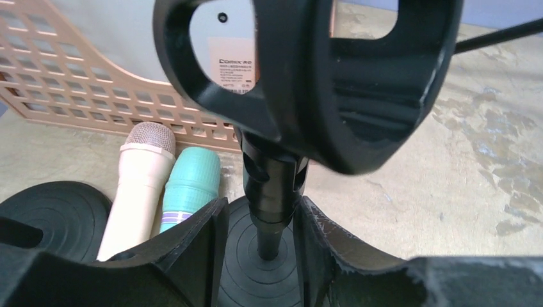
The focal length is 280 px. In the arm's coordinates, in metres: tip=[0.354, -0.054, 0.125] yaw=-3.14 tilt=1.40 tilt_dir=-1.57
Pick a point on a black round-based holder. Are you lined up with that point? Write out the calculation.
Black round-based holder: pixel (53, 215)
Spot straight below the gripper: (260, 239)
Error right in the picture ~ -0.174 m
Error up in the picture ~ 0.021 m
Picture right, in the arm's axes = (cos(yaw), sin(yaw)) = (cos(-3.14), sin(-3.14)) = (-1.000, -0.002)
Picture up, in the arm's axes = (-sin(yaw), cos(yaw)) = (0.002, -1.000)
Move = error right * picture right + error up * picture up = -0.174 * (-1.000, -0.002) + 0.021 * (0.002, -1.000) = (0.174, -0.021) m
Target = tip + move = (0.354, -0.054) + (0.174, -0.021) = (0.528, -0.075) m
Length of the move = sqrt(0.174**2 + (-0.021)**2) = 0.175 m
Lined up (within 0.02 m)? 0.175 >= 0.02, so no
